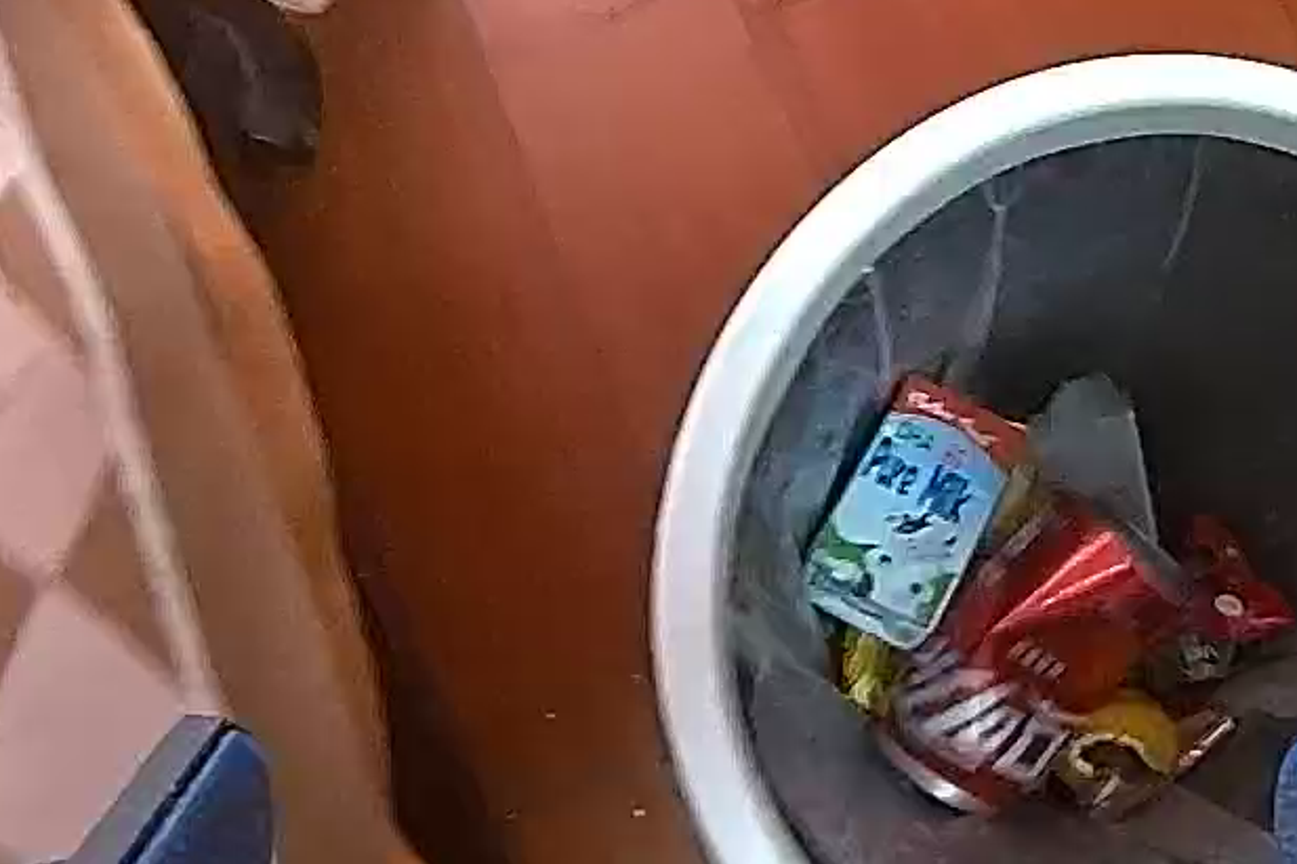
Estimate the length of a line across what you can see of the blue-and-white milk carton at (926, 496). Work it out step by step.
True size ~ 9.1 cm
Opposite edges: (842, 623), (983, 411)
Apparent size = sqrt((983 - 842)**2 + (623 - 411)**2) = 255 px
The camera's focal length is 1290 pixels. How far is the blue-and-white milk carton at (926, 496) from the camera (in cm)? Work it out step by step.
Depth = focal length * true size / apparent size = 1290 * 9.1 / 255 = 46.0 cm
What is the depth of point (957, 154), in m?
0.288
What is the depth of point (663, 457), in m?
0.554
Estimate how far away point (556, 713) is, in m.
0.534
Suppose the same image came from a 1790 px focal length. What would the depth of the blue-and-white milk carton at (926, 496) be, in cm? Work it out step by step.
Depth = focal length * true size / apparent size = 1790 * 9.1 / 255 = 63.9 cm
